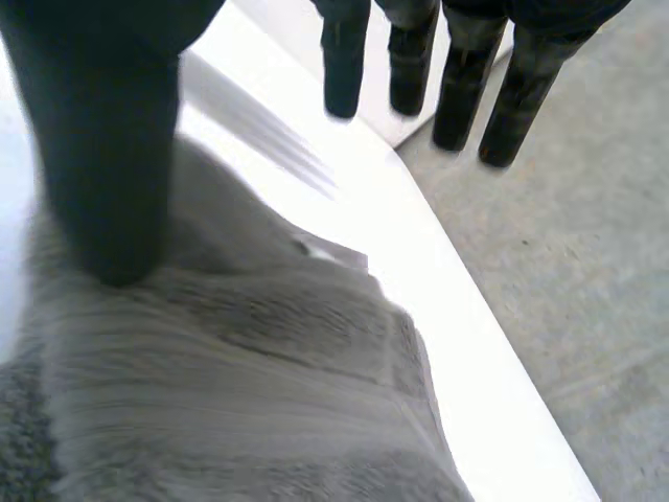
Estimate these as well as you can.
the camera and the grey floor near (x=585, y=261) less than 100 cm apart?
yes

Please determine whether the surface at (x=591, y=304) is closer to the camera than the surface at (x=521, y=208).
yes

Given 120 cm, is the surface at (x=635, y=240) nearer the camera than that?
yes

What's the straight distance from the grey floor near (x=585, y=261) over to the surface at (x=635, y=240)? In centimetres, please.
~6.4 cm

the depth at the surface at (x=575, y=101)? In centimetres, please.
~67.4 cm

How far does the surface at (x=575, y=101) sit from the surface at (x=446, y=48)? In centimetres, please.
~24.4 cm

